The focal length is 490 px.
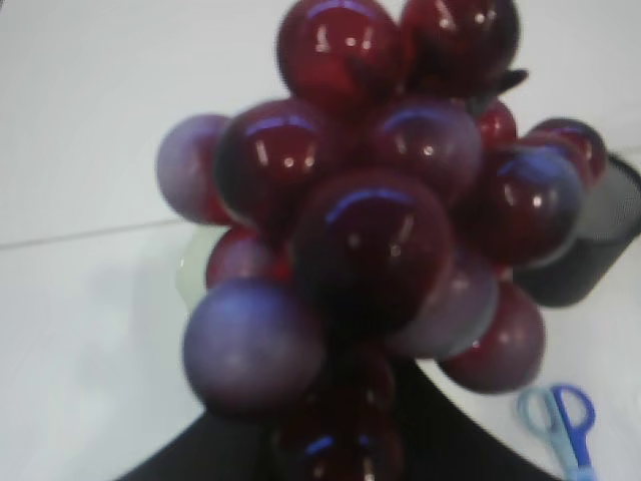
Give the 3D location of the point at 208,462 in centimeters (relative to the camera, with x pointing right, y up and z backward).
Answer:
(-1.5, -3.1, -6.5)

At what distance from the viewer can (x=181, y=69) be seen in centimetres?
59.2

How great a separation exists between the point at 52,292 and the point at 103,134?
0.614 ft

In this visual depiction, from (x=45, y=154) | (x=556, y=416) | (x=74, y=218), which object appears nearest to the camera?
(x=556, y=416)

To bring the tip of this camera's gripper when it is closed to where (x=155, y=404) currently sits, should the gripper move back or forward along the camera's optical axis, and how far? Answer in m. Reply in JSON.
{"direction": "forward", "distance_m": 0.269}

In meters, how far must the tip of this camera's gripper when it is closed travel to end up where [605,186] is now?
0.305

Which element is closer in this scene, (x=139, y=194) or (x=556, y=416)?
(x=556, y=416)

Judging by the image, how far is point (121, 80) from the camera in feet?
1.938

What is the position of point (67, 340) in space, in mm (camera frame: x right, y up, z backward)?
(-217, -99, -424)

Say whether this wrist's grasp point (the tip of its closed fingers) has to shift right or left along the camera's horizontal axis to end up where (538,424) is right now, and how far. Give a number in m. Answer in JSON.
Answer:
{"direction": "right", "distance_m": 0.154}

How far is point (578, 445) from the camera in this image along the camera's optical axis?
0.342 meters

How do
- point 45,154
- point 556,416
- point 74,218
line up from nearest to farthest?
1. point 556,416
2. point 74,218
3. point 45,154

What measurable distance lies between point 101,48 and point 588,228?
0.584 metres

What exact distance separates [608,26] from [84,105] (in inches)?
23.77

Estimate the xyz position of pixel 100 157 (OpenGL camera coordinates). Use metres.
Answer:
(-0.236, 0.070, -0.530)

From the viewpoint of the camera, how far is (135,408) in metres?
0.389

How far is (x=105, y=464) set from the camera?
1.212 feet

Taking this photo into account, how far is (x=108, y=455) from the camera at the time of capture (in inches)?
14.68

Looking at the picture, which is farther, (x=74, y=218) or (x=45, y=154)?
(x=45, y=154)

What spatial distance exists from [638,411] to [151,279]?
40.2 centimetres

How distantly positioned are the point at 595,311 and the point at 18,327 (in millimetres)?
486

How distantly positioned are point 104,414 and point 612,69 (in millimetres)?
588

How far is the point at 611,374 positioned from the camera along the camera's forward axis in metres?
0.373

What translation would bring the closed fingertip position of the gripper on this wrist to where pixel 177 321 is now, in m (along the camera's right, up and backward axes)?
(-0.126, -0.052, -0.304)

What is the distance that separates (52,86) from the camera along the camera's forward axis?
595 millimetres

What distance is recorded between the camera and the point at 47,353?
0.419 m
